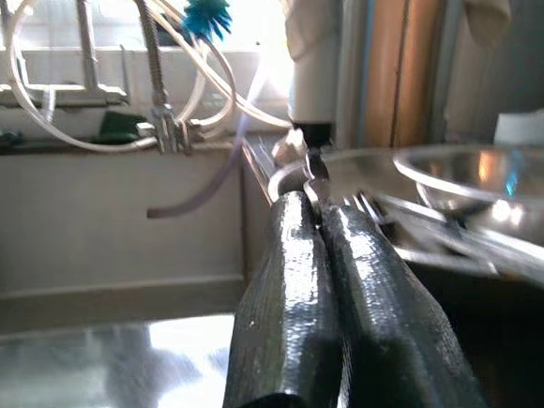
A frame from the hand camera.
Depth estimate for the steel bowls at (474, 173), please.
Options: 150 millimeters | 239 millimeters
239 millimeters

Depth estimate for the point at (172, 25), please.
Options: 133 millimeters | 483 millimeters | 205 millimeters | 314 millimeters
483 millimeters

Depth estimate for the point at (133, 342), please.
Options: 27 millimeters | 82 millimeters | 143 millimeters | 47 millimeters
143 millimeters

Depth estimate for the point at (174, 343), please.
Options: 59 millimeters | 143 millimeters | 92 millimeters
143 millimeters

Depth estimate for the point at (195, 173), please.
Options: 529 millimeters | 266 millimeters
529 millimeters

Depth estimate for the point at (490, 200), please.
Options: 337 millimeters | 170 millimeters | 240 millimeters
170 millimeters

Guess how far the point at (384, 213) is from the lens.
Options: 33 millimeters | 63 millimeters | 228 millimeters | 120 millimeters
228 millimeters

